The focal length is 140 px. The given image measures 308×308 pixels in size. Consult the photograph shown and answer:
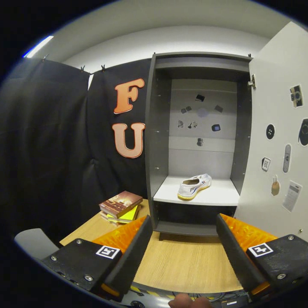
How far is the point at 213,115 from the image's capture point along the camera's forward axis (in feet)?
2.117

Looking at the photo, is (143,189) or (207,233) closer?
(207,233)

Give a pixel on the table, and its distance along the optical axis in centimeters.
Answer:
(181, 261), 42.3 centimeters

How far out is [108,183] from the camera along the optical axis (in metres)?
1.133

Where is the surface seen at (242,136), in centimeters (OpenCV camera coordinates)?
(36.1, -8.8, 49.5)

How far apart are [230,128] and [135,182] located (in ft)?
2.599

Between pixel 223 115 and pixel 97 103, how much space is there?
0.956 m

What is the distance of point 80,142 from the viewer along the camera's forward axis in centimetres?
106.5

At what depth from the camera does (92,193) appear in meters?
1.098

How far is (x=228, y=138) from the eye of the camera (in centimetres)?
64.1

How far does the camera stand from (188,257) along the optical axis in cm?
44.4

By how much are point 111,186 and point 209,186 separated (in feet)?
2.775

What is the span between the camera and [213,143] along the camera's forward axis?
2.203 ft

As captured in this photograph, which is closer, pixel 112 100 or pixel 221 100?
pixel 221 100

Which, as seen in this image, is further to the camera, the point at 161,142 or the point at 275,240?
the point at 161,142

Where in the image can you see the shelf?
(215, 194)

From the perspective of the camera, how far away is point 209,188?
0.558 metres

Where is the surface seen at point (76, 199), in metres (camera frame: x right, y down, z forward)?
(-0.694, 0.419, 1.015)

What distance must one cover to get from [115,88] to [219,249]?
1360mm
